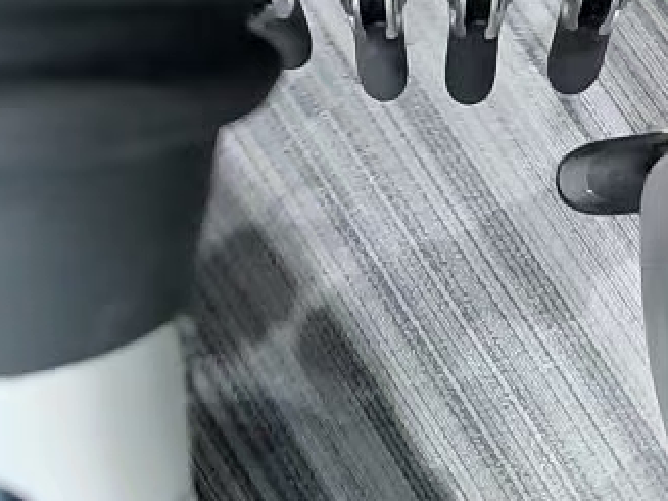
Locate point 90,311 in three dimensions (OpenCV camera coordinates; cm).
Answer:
(-2.4, 0.6, 6.6)

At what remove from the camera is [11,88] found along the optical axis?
0.053m

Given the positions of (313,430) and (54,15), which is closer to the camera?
(54,15)

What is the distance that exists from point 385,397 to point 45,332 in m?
0.525

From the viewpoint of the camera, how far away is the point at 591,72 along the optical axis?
0.153 m

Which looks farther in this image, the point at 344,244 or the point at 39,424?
the point at 344,244

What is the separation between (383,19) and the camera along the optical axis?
0.156 meters

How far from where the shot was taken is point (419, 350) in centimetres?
56.1

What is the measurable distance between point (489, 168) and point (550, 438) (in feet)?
0.815

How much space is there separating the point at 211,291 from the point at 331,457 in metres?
0.190

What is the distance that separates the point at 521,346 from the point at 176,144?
52.0 centimetres

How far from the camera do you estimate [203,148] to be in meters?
0.065

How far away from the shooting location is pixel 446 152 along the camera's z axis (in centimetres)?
54.3

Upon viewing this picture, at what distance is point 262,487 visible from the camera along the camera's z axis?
0.601 meters

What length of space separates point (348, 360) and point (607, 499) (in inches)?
10.35

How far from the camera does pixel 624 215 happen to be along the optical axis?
1.675 ft

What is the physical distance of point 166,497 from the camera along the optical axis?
0.273 ft

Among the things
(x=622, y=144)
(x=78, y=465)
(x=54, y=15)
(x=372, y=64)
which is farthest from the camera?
(x=622, y=144)

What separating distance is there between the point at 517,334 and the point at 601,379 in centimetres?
8.4

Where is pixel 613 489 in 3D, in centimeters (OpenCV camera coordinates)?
(24.8, 21.3, 52.3)

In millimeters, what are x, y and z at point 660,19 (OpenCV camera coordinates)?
(282, -201, 494)

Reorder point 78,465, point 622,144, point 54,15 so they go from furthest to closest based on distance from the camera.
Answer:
point 622,144 > point 78,465 > point 54,15

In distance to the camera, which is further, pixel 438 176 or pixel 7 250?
pixel 438 176
